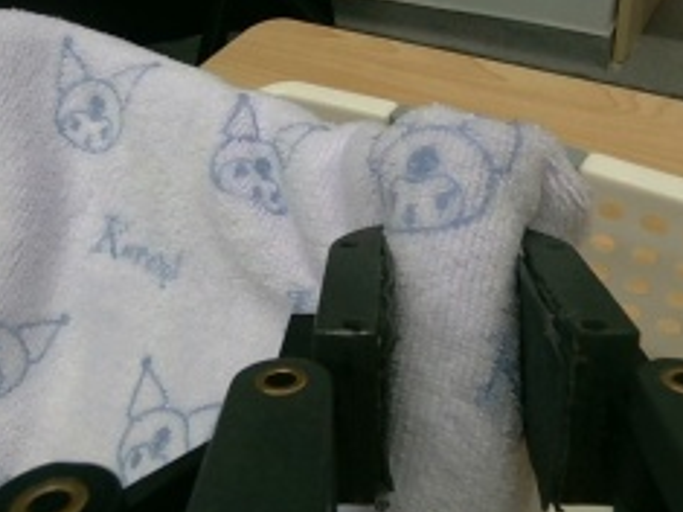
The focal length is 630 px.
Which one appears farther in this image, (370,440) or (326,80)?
(326,80)

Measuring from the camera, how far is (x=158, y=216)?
0.14 metres

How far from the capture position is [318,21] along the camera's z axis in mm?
1334

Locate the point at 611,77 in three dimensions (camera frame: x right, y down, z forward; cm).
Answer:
(57.1, -37.7, 128.0)

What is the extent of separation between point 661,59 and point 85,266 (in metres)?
1.43

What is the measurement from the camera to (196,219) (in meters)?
0.14

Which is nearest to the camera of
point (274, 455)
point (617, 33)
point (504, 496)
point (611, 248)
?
point (274, 455)

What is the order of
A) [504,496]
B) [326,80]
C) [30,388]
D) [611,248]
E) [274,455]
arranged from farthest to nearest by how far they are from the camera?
[326,80] → [611,248] → [30,388] → [504,496] → [274,455]

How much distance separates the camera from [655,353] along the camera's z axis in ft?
0.78

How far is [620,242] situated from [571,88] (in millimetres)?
184

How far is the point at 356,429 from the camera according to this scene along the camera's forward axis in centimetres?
7.7

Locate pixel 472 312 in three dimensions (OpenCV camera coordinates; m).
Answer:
(0.018, 0.008, 0.087)

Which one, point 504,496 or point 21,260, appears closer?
point 504,496

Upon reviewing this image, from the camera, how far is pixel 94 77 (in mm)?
149

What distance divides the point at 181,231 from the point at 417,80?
0.979 feet

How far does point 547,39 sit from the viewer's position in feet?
4.40

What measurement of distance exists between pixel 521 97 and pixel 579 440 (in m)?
0.33

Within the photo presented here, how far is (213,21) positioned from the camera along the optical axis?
1244 millimetres

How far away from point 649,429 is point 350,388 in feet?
0.11

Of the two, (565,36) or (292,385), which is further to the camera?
(565,36)

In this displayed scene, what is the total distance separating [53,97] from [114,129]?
0.02 metres

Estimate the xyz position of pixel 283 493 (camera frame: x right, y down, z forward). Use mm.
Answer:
(-5, 20, 55)

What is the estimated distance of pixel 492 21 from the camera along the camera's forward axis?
1380 mm
